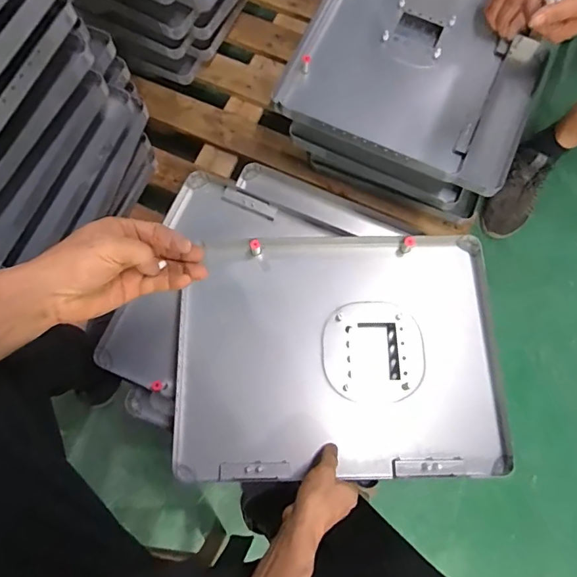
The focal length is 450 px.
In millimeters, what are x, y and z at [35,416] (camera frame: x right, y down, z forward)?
(-267, 136, 475)

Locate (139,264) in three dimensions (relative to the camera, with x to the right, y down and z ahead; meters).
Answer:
(-0.127, -0.020, 0.385)

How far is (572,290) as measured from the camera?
3.663 feet

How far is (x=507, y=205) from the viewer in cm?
101.9

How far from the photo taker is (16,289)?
0.34 meters

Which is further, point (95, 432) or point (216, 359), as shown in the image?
point (95, 432)

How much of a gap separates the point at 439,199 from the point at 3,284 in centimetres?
72.8

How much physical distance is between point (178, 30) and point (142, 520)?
3.125ft

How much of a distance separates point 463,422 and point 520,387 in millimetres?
548

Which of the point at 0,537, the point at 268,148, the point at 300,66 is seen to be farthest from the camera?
the point at 268,148

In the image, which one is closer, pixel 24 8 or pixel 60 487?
pixel 60 487

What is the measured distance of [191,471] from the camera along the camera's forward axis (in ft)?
2.03

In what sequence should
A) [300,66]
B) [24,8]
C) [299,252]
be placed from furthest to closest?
[300,66] → [299,252] → [24,8]

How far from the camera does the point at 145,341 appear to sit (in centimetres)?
71.0

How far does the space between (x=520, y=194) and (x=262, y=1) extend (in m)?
0.73

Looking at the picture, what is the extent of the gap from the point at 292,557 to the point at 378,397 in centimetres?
25.2

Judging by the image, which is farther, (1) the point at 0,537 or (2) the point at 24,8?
(2) the point at 24,8

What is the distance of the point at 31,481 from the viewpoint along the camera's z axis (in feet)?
1.47

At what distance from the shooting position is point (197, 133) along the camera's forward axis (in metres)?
0.95

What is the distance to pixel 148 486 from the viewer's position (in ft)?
2.94

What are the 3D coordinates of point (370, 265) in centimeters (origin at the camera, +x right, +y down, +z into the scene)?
(12.7, -3.6, 70.3)

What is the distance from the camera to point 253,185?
798 mm

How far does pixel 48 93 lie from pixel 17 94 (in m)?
0.06
